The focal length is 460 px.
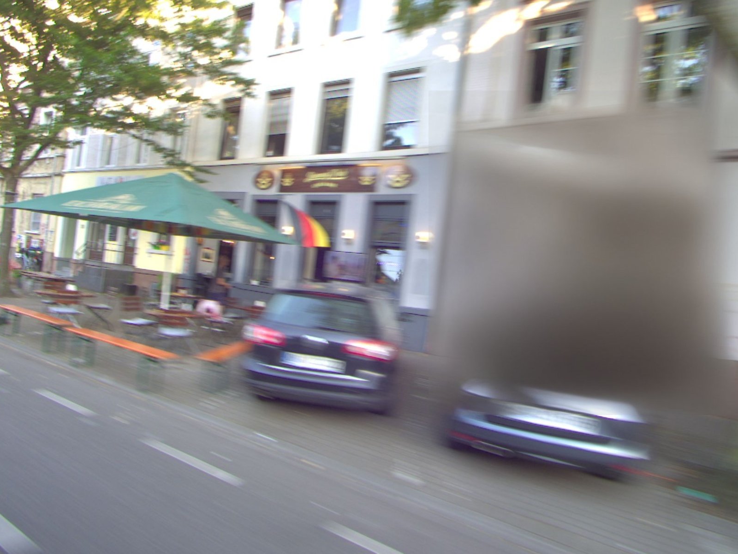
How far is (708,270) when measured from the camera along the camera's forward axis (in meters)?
8.17

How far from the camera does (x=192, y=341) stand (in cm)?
862

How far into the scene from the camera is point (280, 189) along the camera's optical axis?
13585mm

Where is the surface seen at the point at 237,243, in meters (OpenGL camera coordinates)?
(-4.17, 1.00, -14.41)

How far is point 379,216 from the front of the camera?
11.9 metres

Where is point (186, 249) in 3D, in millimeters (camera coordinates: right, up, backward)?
(-6296, 894, -15672)

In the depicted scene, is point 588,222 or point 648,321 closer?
point 648,321

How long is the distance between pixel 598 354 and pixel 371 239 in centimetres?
843

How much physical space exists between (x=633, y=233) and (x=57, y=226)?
2198 cm

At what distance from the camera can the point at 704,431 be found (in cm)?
642

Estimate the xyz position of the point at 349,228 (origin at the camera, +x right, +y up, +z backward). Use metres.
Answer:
(-0.51, 1.20, -11.92)

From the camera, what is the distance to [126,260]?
692 inches

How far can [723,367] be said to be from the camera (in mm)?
7878

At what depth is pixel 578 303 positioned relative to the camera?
921 cm

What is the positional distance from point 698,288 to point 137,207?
9854 mm

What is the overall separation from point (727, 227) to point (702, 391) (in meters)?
2.82

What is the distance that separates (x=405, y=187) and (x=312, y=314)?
7249mm

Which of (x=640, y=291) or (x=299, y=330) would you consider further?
(x=640, y=291)

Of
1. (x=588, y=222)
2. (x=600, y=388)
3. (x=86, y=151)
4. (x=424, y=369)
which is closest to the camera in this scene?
(x=600, y=388)

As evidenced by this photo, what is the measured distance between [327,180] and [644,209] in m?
7.61

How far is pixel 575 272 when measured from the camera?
9297mm

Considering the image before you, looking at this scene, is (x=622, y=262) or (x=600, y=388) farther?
(x=622, y=262)

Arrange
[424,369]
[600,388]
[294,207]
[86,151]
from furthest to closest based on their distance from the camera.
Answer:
[86,151] > [294,207] > [424,369] > [600,388]
